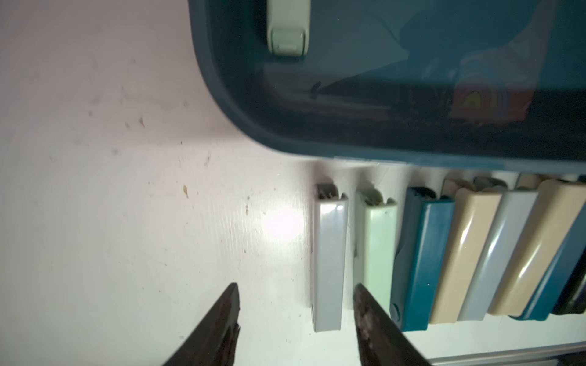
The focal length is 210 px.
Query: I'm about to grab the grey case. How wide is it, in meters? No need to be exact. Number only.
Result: 0.03
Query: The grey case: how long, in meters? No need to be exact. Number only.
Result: 0.14
